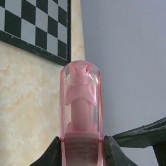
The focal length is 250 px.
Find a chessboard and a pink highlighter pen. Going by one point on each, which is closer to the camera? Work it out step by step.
Chessboard: pixel (3, 6), depth ≈ 37.7 cm
Pink highlighter pen: pixel (81, 104), depth ≈ 12.8 cm
Comparison: 12.8 < 37.7
Closer: pink highlighter pen
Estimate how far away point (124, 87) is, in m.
0.683
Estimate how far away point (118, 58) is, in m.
0.680
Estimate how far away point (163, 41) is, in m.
0.623
